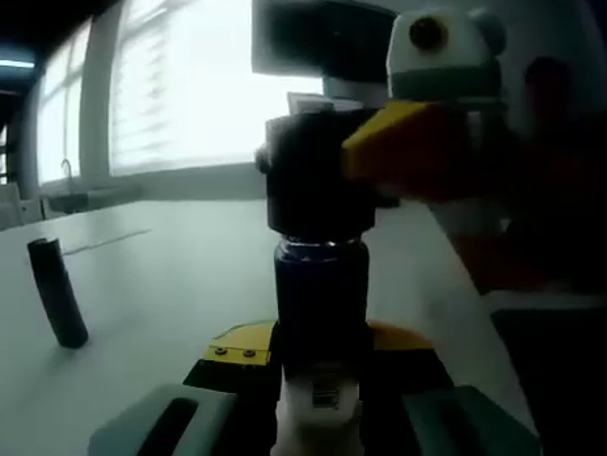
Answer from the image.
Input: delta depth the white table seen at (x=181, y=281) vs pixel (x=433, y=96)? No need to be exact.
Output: ~14 centimetres
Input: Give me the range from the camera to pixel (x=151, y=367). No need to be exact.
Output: ~14 centimetres
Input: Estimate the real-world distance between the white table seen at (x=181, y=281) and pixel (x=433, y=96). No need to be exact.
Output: ~29 centimetres
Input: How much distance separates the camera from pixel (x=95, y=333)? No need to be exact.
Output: ~16 centimetres
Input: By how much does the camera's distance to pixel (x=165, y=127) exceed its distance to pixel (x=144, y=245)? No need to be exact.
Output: ~112 centimetres
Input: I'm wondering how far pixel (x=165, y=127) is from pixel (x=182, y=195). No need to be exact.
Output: ~47 centimetres
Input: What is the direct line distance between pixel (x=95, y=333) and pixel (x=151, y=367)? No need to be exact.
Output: ~7 centimetres
